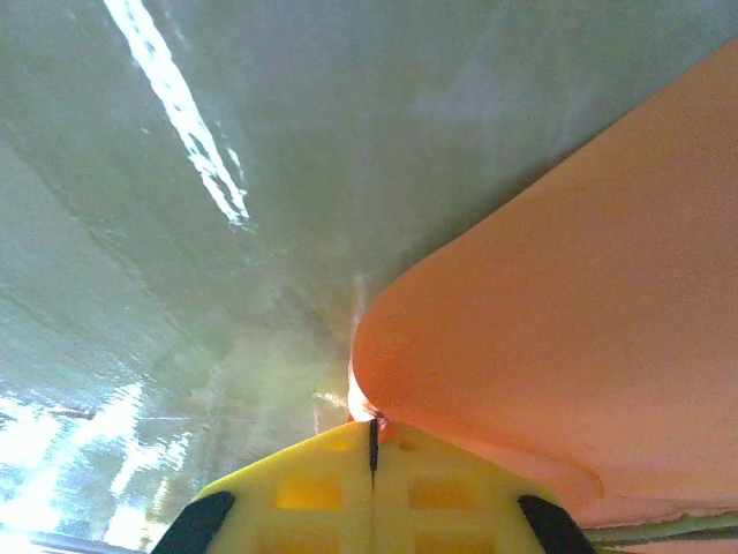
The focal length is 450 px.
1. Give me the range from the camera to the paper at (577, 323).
0.074 m
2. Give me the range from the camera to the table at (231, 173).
0.051 m
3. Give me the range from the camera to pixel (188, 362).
0.086 m
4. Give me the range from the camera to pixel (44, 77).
0.042 m
